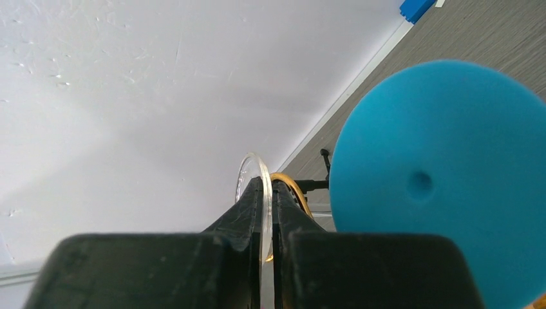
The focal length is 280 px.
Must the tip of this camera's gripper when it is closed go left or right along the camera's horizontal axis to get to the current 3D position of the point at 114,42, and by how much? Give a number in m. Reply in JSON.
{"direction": "left", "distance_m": 0.201}

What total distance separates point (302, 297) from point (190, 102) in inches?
18.94

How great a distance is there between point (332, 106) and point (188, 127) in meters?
0.296

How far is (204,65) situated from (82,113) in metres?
0.204

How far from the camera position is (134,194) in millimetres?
658

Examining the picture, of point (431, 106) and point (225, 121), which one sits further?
point (225, 121)

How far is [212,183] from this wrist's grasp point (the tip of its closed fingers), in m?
0.598

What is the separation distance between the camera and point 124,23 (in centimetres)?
33.7

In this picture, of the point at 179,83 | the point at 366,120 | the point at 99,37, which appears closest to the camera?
the point at 366,120

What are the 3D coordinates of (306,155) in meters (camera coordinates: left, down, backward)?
(-0.074, 0.000, -0.652)

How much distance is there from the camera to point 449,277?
0.031m

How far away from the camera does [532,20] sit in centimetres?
32.2

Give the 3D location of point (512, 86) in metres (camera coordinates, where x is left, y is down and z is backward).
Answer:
(-0.060, -0.017, -0.070)

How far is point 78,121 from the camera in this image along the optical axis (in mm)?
436

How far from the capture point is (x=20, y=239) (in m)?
0.660

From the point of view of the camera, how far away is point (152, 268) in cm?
3.2

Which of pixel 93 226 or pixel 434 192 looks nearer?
pixel 434 192

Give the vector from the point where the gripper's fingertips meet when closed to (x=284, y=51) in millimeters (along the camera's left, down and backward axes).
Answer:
(-20, -185, -301)

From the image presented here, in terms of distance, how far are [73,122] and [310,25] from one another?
0.400 m

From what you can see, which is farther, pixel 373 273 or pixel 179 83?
pixel 179 83

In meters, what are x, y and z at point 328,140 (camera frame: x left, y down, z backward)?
(-0.115, -0.033, -0.592)

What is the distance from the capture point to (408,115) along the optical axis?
0.091m

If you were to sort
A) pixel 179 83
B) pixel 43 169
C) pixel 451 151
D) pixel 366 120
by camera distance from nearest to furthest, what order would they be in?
pixel 451 151
pixel 366 120
pixel 179 83
pixel 43 169

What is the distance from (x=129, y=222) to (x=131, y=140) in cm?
35.4

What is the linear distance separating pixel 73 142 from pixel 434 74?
1.798ft

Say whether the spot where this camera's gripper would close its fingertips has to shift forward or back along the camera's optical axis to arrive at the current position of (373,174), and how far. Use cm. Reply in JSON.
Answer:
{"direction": "back", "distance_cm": 4.9}

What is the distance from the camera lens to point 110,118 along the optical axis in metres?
0.451
